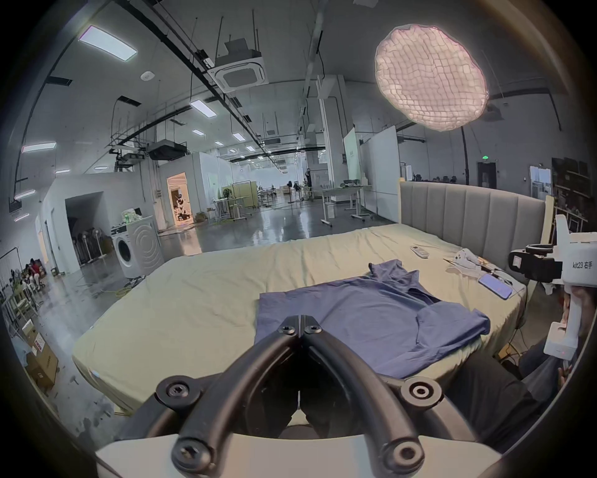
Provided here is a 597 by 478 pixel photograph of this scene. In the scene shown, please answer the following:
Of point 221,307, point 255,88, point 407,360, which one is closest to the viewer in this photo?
point 407,360

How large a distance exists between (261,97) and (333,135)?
3484 millimetres

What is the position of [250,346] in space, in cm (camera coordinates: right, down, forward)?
(-13.2, 29.2, 41.9)

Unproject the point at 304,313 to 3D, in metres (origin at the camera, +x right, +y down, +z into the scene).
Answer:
(0.019, 0.232, 0.527)

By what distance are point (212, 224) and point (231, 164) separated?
123.33 inches

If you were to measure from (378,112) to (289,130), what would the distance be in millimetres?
4172

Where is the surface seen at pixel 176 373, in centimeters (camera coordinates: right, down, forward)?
(-32.1, 35.3, 30.1)

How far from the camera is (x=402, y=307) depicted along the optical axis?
1.567ft

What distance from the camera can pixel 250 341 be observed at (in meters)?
0.435

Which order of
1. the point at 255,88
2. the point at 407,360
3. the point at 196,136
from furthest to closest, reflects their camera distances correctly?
the point at 196,136 > the point at 255,88 > the point at 407,360

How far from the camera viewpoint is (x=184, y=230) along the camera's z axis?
5.469 m

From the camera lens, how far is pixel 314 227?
362.7cm

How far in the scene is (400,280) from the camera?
0.602 metres

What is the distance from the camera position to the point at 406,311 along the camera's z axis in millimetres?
459

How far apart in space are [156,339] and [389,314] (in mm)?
770

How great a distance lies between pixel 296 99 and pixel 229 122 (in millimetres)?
3035

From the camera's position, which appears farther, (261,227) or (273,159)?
(273,159)

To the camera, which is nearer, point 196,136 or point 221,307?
point 221,307

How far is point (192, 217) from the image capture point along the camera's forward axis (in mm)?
6539

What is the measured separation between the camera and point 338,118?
5.450m

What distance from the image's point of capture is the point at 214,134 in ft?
20.644

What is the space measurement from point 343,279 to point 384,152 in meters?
3.219

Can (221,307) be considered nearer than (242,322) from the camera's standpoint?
No
